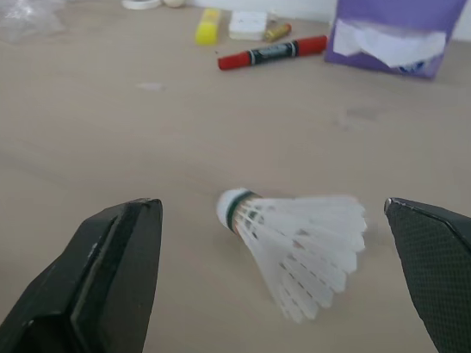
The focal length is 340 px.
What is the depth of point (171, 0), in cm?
53.0
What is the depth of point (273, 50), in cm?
37.2
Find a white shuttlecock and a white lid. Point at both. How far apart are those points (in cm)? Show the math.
White shuttlecock: at (304, 241), depth ≈ 15.2 cm
White lid: at (229, 195), depth ≈ 19.2 cm
Difference in the image plane ≈ 4.0 cm
Depth difference = 19.2 - 15.2 = 4.0 cm
Distance = √(difference in the image plane² + depth difference²) = √(4.0² + 4.0²) = 5.7 cm
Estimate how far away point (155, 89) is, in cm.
32.6
